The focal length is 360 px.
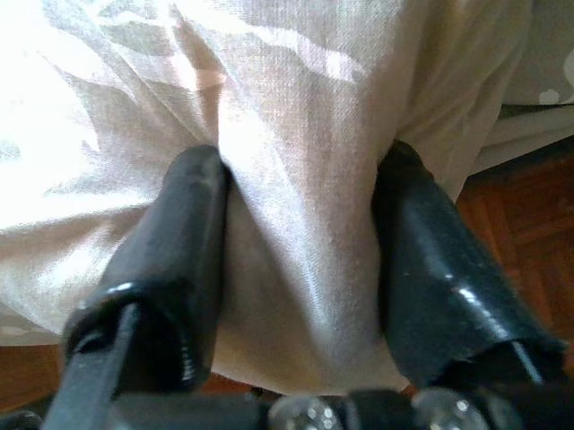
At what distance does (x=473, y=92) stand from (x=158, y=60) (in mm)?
80

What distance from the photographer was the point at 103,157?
0.303ft

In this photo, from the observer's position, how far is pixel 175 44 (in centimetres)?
7.8

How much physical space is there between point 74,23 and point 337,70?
69mm

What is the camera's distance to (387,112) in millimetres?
65

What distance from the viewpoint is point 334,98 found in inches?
2.41

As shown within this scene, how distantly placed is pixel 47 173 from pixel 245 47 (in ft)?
0.233

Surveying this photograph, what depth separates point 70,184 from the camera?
9.7 centimetres

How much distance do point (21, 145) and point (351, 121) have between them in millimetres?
98

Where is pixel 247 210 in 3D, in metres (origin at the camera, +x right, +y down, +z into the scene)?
(-0.008, 0.000, 0.073)

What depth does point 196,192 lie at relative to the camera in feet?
0.209

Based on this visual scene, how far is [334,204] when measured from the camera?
0.204 ft

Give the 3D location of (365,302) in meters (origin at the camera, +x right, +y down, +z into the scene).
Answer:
(0.015, 0.017, 0.065)

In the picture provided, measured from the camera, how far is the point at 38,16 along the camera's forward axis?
0.090 metres

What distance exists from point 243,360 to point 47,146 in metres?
0.081

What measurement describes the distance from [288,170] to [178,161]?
0.087 feet

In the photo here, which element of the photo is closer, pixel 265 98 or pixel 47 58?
pixel 265 98

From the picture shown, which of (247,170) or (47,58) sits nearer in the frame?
(247,170)

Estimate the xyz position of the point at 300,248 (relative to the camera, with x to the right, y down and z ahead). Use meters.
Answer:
(0.003, 0.007, 0.065)

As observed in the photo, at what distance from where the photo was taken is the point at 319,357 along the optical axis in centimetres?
7.1
